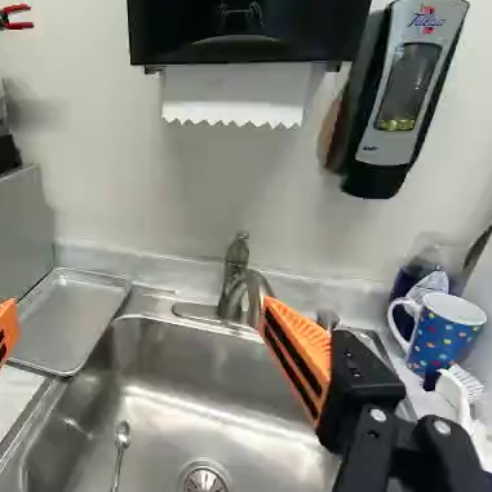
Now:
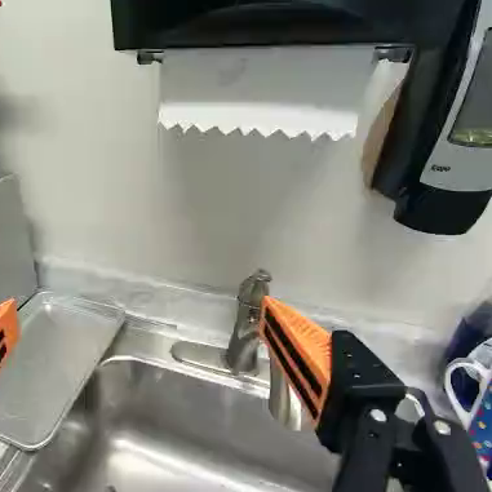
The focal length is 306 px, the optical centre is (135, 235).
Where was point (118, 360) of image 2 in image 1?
[127, 318]
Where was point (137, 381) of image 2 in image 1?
[143, 336]
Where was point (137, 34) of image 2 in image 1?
[147, 54]
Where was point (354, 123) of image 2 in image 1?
[301, 115]
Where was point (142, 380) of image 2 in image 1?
[148, 335]
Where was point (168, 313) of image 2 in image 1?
[168, 281]
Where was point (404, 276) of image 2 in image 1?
[356, 239]
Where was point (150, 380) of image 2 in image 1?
[155, 334]
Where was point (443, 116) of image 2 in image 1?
[370, 110]
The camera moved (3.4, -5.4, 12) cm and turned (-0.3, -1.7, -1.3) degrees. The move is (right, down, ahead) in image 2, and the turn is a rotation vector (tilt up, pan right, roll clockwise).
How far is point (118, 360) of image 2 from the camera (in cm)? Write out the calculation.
Same point in image 1: (127, 318)
Lens distortion: small
With the camera's turn undone = (127, 318) rotated by (0.3, 1.7, 1.3) degrees = (134, 316)
Disparity in y = 316 − 360 = -44 px
Pixels from centre = 316 − 235 = 81 px
Depth = (focal length × move down − pixels from centre × move ahead) / disparity = (306 × (-5.4) − 81 × 12) / (-44) = (-1652.4 − 972) / (-44) = -2624.4 / (-44) = 59.6 cm
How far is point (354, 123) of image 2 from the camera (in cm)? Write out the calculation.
Same point in image 1: (301, 115)
Lens distortion: small
With the camera's turn undone = (301, 115) rotated by (0.3, 1.7, 1.3) degrees = (316, 115)
Disparity in x = 316 − 354 = -38 px
Pixels from centre = 316 − 135 = 181 px
Depth = (focal length × move right − pixels from centre × move ahead) / disparity = (306 × 3.4 − 181 × 12) / (-38) = (1040.4 − 2172) / (-38) = -1131.6 / (-38) = 29.8 cm
